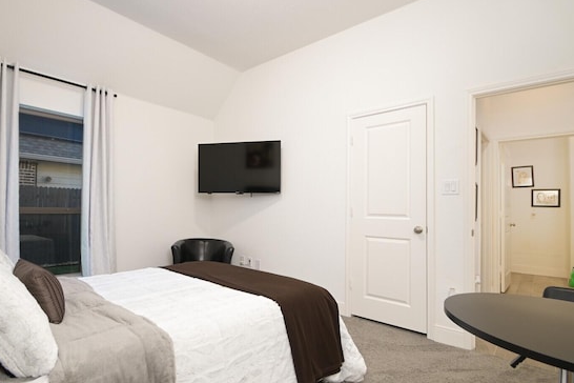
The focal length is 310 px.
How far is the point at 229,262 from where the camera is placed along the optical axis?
3.92 meters

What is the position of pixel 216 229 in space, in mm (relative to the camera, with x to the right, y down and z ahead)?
(-1074, 583, 4647)

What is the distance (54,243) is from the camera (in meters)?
3.21

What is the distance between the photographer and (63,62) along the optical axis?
10.2ft

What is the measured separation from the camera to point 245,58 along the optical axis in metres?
4.04

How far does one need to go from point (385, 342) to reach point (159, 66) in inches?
149

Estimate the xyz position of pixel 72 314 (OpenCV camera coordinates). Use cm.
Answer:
(-100, 57, 140)

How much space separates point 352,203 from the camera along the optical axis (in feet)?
10.8

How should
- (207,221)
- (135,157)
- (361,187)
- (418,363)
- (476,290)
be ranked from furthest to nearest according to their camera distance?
1. (207,221)
2. (135,157)
3. (361,187)
4. (476,290)
5. (418,363)

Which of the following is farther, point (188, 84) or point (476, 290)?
point (188, 84)

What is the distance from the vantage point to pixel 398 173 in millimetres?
3021

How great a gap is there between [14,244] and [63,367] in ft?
8.12

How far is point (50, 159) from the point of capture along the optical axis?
3221 millimetres

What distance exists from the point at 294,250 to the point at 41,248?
8.87ft

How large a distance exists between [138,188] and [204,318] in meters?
2.91

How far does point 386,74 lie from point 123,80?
114 inches

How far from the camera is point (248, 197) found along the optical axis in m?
4.27

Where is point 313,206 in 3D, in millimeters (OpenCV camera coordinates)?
(305, 181, 3605)

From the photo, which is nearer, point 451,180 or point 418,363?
point 418,363

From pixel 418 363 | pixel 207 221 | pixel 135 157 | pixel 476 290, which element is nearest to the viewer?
pixel 418 363

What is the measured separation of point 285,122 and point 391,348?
270 cm

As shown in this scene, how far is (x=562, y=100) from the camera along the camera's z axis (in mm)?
3673

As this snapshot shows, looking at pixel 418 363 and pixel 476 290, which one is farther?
pixel 476 290
